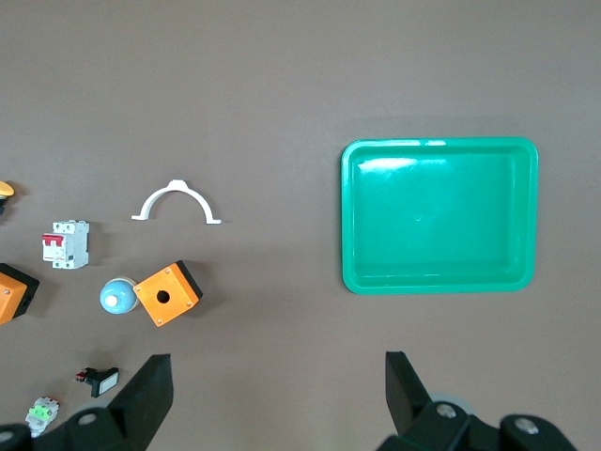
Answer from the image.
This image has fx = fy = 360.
Question: Within the frame, could more equal-width items be lined up side by side to the left of the breaker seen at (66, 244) than to its right?
(A) yes
(B) no
Answer: B

Question: Could the robot's hand more easily wrap fully around the breaker than around the green tray seen at (439, 210)?
(A) no
(B) yes
Answer: B

